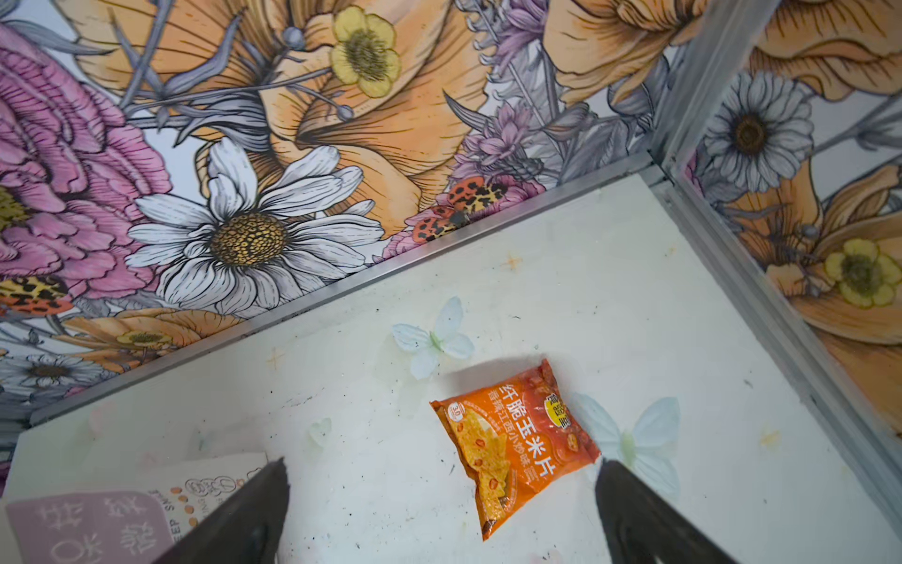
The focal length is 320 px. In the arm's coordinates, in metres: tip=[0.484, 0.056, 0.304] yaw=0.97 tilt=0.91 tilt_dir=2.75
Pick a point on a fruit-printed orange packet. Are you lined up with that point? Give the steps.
Fruit-printed orange packet: pixel (521, 441)
Going straight down, the gripper lands at: (505, 455)
Gap right in the image ≈ 0.017 m
Gap up in the image ≈ 0.012 m
Image right, in the arm's axes = (cos(yaw), sin(yaw)) = (cos(0.97), sin(0.97)) = (0.565, 0.825)
Image up, in the arm's axes = (-sin(yaw), cos(yaw)) = (-0.825, 0.565)
Move = gap right · image right + gap up · image up = 0.017 · (0.565, 0.825) + 0.012 · (-0.825, 0.565) = (0.000, 0.021) m
New position = tip + move = (0.484, 0.056) + (0.000, 0.021) = (0.484, 0.077) m
Distance to move = √(0.000² + 0.021²) = 0.021 m
Lined up (within 0.02 m)? 0.021 ≥ 0.02, so no
